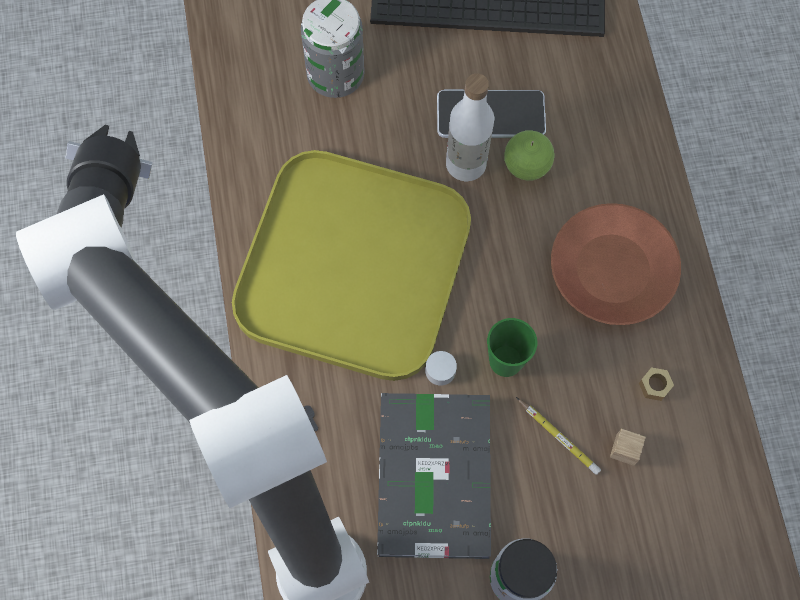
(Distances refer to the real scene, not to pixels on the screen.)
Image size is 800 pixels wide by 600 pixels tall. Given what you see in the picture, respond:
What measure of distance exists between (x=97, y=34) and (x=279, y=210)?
136.4 centimetres

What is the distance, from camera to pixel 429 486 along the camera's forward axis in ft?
5.062

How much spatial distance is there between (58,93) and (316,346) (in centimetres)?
145.2

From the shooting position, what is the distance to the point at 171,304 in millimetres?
1139

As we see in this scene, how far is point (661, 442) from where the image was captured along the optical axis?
1.591 metres

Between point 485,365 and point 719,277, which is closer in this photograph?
point 485,365

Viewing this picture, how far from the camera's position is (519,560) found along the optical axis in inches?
56.23

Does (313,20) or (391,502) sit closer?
(391,502)

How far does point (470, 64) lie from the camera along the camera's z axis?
178.2cm

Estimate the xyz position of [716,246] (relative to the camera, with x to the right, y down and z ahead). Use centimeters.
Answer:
(71.8, -12.1, 266.3)

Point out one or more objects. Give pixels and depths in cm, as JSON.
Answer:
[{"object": "jar", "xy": [333, 47], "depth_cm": 162.8}, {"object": "block", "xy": [627, 447], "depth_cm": 155.2}]

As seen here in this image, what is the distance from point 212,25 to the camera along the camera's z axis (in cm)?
180.1

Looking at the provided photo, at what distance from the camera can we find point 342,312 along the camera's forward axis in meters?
1.646

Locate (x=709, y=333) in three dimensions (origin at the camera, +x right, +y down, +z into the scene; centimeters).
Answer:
(43.3, 4.7, 164.3)

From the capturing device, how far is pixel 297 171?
1717mm

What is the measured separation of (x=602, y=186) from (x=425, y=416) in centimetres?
43.9

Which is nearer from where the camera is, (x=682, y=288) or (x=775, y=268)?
(x=682, y=288)

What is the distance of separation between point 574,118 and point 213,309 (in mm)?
1125
